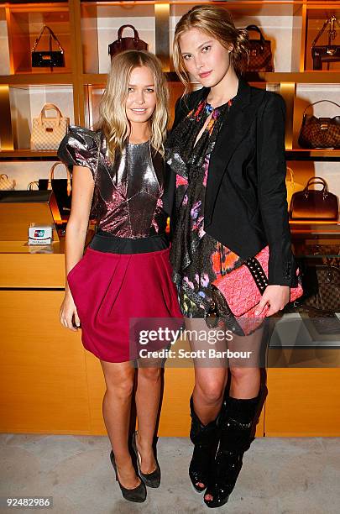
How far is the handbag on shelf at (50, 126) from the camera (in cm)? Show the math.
Opposite edges: (49, 103), (49, 150)
Physical size ≈ 27.0 cm
Apparent size = 150 - 103 = 47 px
Focal length ≈ 510 px
Distance from the camera = focal length · physical size / apparent size = 510 · 27.0 / 47 = 293.0 cm
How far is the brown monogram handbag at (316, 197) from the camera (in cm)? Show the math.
Opposite edges: (290, 203), (338, 203)
Physical size ≈ 28.0 cm
Apparent size = 338 - 290 = 48 px
Distance from the camera = focal length · physical size / apparent size = 510 · 28.0 / 48 = 297.5 cm
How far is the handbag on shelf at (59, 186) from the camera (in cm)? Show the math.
Opposite edges: (60, 162), (60, 216)
Physical size ≈ 30.9 cm
Apparent size = 216 - 162 = 54 px
Distance from the camera = focal length · physical size / apparent size = 510 · 30.9 / 54 = 291.8 cm
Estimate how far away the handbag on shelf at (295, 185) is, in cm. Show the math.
Opposite edges: (287, 167), (290, 205)
Physical size ≈ 22.8 cm
Apparent size = √((290 - 287)² + (205 - 167)²) = 38 px
Distance from the camera = focal length · physical size / apparent size = 510 · 22.8 / 38 = 306.0 cm
